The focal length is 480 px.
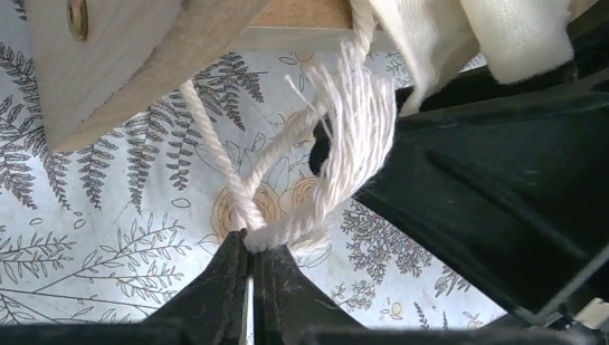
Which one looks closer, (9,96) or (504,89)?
(504,89)

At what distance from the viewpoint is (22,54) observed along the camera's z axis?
0.187m

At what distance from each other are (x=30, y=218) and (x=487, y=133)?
0.557ft

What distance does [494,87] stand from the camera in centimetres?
15.0

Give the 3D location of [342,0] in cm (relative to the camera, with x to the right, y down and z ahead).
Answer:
(0.9, -4.3, 12.2)

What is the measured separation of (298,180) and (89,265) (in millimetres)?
115

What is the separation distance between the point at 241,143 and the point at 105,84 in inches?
5.58

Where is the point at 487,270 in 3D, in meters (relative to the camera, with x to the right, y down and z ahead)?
(0.054, 0.029, 0.146)

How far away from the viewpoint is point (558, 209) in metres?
0.141

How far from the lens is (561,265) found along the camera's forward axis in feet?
0.457

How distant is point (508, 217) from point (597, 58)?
6.0cm

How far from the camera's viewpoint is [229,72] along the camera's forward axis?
0.791 ft

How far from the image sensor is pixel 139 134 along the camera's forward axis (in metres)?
0.212

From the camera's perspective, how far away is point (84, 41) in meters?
0.113

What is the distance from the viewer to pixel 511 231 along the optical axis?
0.146 m

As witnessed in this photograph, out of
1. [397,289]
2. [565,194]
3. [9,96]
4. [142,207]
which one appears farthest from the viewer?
[397,289]

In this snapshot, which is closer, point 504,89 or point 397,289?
point 504,89

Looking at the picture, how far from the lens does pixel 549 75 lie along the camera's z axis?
0.143 m

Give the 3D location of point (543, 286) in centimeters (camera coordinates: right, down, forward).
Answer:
(6.8, 3.3, 14.2)

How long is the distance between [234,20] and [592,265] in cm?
11.7

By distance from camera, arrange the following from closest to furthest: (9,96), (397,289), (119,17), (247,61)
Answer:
(119,17) < (9,96) < (247,61) < (397,289)

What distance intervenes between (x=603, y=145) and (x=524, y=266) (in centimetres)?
4.0

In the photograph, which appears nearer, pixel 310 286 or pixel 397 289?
pixel 310 286
